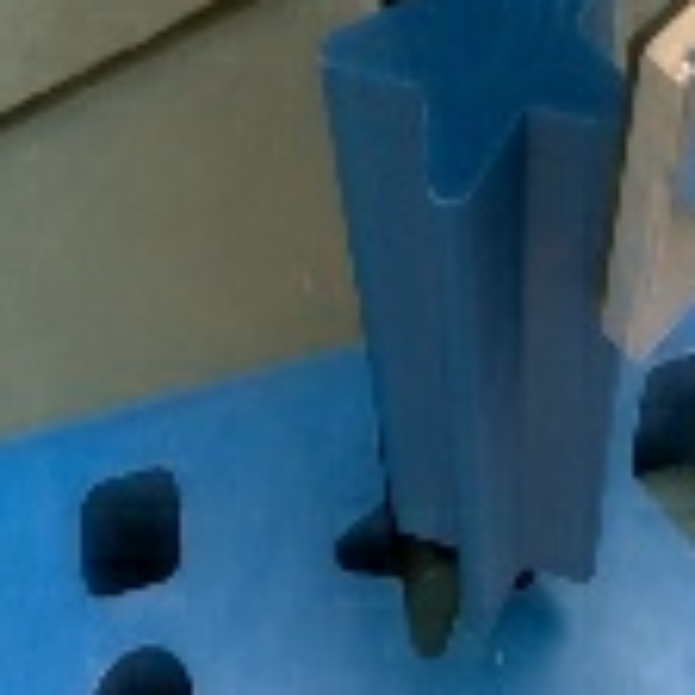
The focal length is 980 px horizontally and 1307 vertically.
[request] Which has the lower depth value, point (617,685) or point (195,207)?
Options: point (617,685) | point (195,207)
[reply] point (617,685)
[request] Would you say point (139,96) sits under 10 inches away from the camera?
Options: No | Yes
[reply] No
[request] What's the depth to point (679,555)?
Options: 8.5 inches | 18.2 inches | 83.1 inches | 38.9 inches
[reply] 8.5 inches
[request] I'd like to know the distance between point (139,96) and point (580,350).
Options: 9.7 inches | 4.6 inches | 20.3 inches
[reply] 9.7 inches
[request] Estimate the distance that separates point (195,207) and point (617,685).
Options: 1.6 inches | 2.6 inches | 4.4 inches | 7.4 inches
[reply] 7.4 inches
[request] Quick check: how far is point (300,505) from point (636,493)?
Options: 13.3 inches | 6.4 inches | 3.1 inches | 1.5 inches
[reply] 3.1 inches
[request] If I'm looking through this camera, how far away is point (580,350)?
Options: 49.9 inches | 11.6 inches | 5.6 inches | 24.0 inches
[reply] 5.6 inches
